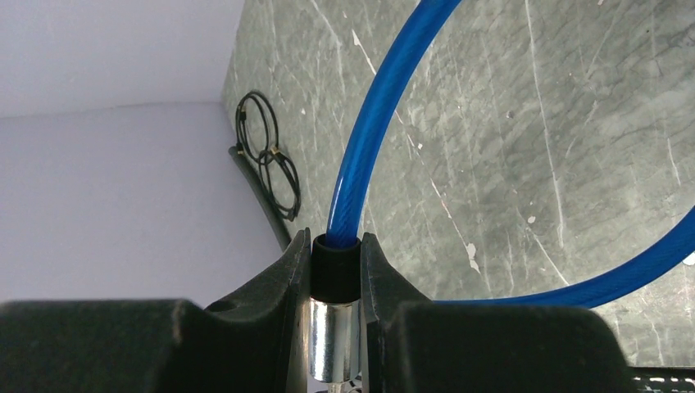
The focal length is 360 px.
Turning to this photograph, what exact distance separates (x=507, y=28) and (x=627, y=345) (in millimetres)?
271

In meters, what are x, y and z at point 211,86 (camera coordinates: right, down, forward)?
(-0.346, -0.265, 0.863)

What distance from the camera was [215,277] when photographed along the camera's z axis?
0.754 m

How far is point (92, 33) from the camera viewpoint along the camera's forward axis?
0.604m

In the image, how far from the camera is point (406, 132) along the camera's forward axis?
0.412 metres

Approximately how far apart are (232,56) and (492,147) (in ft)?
2.135

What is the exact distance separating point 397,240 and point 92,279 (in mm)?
580

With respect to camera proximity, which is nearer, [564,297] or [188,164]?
[564,297]

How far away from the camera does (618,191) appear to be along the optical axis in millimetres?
257

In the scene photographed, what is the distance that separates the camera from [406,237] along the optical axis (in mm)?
456

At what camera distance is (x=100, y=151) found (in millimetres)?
748

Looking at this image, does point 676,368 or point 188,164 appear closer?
point 676,368

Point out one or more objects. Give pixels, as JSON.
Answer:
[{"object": "blue cable lock", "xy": [370, 123]}]

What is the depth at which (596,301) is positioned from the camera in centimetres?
16.3

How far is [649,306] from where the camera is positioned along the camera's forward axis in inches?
10.15

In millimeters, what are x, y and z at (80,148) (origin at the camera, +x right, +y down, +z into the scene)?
(-568, -96, 732)

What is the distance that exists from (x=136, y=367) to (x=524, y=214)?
0.337 meters

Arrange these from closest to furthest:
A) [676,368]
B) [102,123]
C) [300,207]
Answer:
1. [676,368]
2. [300,207]
3. [102,123]
